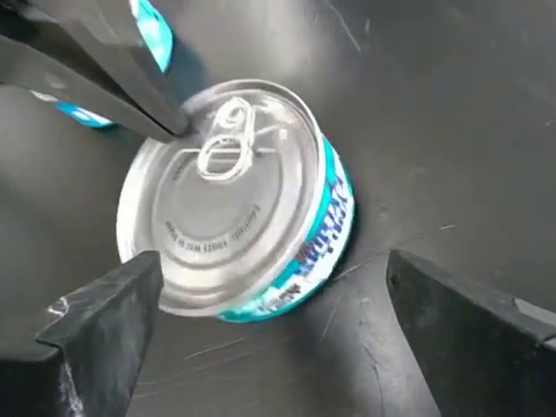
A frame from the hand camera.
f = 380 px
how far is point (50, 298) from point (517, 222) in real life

20.6 cm

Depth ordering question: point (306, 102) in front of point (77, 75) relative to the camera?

no

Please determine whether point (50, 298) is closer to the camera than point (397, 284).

no

